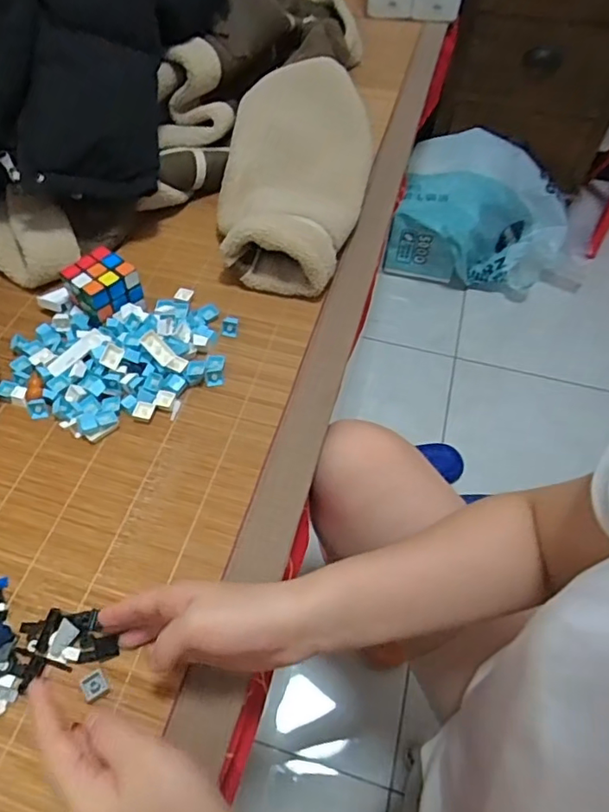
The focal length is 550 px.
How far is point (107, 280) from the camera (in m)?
0.575
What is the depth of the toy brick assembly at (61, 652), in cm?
42.1
